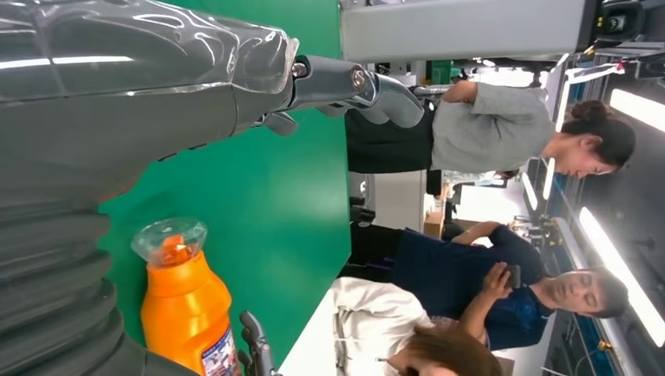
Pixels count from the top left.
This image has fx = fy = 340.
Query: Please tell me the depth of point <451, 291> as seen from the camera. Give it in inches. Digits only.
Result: 52.1
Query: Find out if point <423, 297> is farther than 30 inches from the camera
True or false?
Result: True
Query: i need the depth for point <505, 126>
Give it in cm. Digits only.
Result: 105.0
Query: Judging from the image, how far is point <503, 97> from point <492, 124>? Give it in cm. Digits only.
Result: 8.9
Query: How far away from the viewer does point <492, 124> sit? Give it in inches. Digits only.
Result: 41.8
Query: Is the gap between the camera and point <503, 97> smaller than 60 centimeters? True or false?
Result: False
